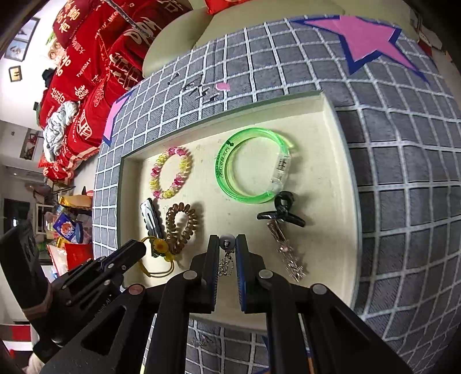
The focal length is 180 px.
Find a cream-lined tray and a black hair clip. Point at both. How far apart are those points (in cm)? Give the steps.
Cream-lined tray: at (320, 181), depth: about 14.6 cm
Black hair clip: at (284, 200), depth: about 14.5 cm
Gap in the image plane: about 4.2 cm
Depth gap = 14.6 - 14.5 = 0.1 cm
Distance = sqrt(gap in the image plane^2 + depth gap^2) = sqrt(4.2^2 + 0.1^2) = 4.2 cm
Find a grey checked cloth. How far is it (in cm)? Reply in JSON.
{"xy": [247, 60], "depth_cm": 20.1}
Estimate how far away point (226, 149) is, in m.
0.18
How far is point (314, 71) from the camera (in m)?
0.16
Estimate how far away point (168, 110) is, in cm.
25.8
